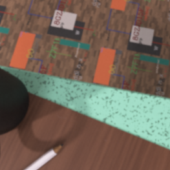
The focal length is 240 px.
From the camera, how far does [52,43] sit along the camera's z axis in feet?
3.563

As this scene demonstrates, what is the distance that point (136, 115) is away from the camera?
261mm

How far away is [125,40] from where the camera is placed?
104.5cm

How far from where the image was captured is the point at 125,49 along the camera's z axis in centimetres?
103.7

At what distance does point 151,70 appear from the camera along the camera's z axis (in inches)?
39.48

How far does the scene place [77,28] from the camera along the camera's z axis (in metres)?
1.085
